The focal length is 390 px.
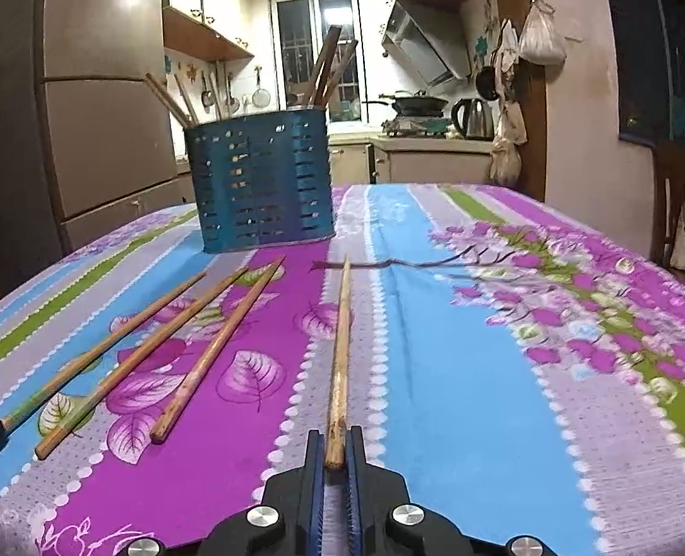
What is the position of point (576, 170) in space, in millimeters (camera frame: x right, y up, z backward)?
(905, 452, -1283)

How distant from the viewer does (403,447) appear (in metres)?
0.135

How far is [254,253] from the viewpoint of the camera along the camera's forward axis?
38.6 centimetres

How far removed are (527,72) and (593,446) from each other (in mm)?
1515

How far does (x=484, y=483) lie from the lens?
0.114m

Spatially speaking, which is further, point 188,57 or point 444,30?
point 188,57

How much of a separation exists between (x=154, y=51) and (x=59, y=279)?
101.9 centimetres

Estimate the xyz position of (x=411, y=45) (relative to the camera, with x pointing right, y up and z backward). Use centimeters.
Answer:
(46.5, 160.1, -227.5)

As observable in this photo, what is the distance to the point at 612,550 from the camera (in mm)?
76

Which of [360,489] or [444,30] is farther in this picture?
[444,30]

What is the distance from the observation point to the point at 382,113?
3.319 meters

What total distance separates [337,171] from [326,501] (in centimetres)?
305.0

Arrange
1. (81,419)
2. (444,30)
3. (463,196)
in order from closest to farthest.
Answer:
1. (81,419)
2. (463,196)
3. (444,30)

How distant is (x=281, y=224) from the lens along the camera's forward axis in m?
0.399

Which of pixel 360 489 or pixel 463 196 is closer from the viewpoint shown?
pixel 360 489

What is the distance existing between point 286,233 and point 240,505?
317 mm

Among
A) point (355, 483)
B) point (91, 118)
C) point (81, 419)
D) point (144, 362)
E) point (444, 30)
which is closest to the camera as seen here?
point (355, 483)

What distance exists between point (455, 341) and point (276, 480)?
0.137 meters

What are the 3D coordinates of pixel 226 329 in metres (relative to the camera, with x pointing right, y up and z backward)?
(-0.070, -0.030, -0.226)

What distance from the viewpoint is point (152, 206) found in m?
1.083

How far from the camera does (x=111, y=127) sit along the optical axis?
34.27 inches

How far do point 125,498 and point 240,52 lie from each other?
3426mm

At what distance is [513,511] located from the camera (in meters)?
0.100
